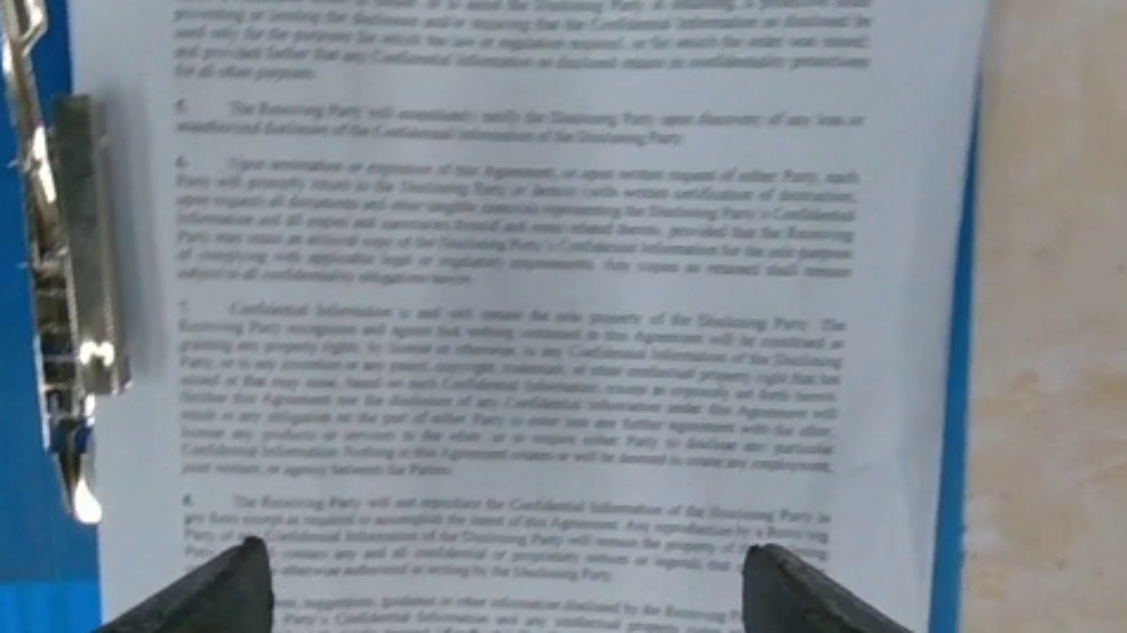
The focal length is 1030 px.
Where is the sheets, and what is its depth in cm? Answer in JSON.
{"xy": [544, 251], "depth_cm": 25.3}
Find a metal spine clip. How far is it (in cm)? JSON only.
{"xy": [69, 275], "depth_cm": 25.3}
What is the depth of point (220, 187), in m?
0.255
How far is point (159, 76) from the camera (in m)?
0.251
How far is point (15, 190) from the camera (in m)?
0.257
